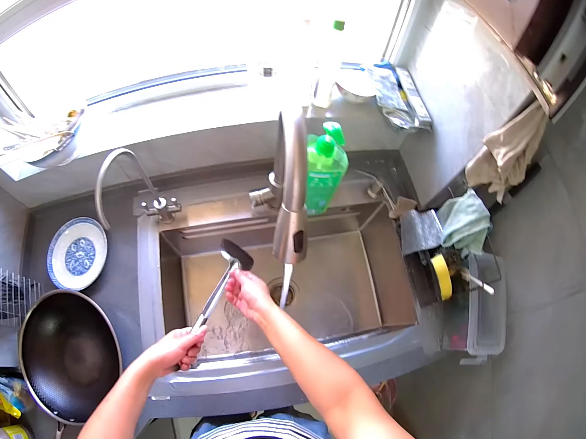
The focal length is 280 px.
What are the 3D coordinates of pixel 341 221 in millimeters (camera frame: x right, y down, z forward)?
(156, 6, 880)

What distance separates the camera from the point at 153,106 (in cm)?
60.0

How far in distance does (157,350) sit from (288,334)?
0.717 feet

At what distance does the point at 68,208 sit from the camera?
2.590 feet

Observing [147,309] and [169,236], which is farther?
[169,236]

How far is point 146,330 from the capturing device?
1.778 ft

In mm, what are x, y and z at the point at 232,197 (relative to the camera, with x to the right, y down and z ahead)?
(-150, -56, 679)

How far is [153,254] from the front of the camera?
61.4cm

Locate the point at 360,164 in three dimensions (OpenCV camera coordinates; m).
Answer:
(0.204, -0.166, 0.796)

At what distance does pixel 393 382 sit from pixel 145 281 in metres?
1.105

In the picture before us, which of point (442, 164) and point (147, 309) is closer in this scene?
point (147, 309)

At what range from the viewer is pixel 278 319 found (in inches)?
17.27

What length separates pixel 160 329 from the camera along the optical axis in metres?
0.548

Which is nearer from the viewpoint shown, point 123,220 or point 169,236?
point 123,220

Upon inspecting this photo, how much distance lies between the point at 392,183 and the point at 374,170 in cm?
6.8

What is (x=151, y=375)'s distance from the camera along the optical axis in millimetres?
343

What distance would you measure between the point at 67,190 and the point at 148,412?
63.2cm

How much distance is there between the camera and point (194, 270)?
101.9 cm

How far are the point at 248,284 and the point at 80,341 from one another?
0.458 m

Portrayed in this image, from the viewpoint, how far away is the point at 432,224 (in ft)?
2.066

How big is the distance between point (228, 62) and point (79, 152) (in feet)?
1.431
